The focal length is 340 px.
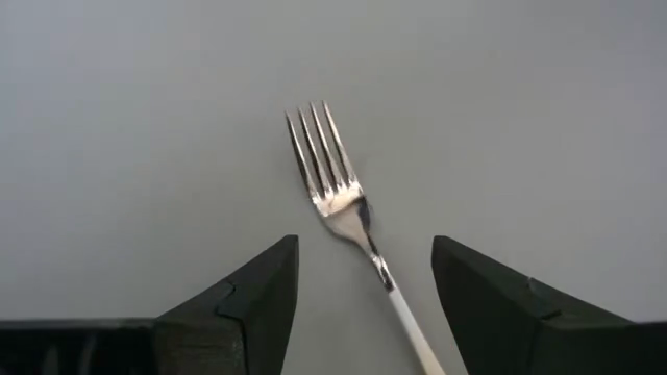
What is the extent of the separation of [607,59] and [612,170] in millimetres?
67

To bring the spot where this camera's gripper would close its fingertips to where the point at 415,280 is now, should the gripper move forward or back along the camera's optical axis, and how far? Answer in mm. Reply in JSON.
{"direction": "forward", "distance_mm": 22}

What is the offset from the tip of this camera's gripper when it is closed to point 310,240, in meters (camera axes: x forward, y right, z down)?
(0.018, -0.020, 0.000)

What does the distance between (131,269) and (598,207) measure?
19.9 centimetres

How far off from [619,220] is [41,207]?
23.9 cm

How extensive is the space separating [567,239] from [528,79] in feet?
0.266

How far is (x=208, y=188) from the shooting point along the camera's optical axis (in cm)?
12.5

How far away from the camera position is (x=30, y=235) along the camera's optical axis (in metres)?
0.110

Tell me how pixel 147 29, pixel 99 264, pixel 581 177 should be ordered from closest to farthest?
pixel 99 264
pixel 147 29
pixel 581 177

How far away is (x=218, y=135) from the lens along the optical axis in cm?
13.1

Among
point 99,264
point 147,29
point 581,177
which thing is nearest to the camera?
point 99,264

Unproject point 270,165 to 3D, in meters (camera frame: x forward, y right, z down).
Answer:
(0.132, -0.026, -0.010)

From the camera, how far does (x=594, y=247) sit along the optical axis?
152 millimetres

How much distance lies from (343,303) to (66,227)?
0.099 metres

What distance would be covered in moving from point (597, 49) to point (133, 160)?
0.238 m

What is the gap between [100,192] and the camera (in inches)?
4.63

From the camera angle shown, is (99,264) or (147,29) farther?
(147,29)

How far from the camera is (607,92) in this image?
0.587ft

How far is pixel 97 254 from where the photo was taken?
112 millimetres

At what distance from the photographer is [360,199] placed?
132mm

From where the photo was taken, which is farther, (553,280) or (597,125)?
(597,125)

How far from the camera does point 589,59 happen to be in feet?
0.599

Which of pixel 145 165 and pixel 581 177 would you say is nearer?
pixel 145 165

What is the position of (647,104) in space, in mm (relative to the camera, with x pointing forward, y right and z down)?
(182, 170, -47)

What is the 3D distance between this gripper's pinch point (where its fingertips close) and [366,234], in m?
0.020

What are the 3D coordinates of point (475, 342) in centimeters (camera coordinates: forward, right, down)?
(8.0, 3.3, 3.6)

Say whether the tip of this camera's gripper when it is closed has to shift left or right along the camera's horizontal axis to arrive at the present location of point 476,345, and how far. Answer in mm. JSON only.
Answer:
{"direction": "right", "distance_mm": 23}
